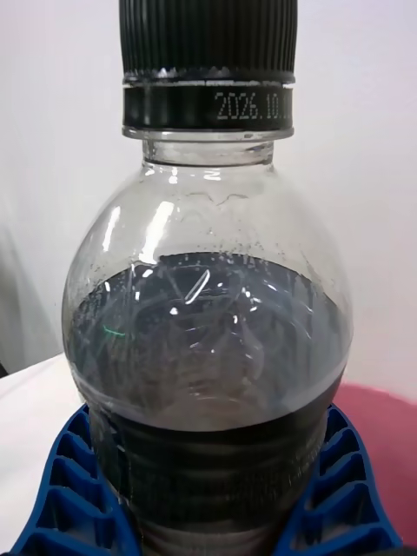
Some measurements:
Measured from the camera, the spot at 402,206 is 278 millimetres away.
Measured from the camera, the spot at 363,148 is 287 millimetres away.
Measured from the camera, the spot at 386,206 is 286 millimetres away.
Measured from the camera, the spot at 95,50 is 535 millimetres away.
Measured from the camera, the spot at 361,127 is 284 millimetres away.
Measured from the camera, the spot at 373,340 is 332 millimetres away.
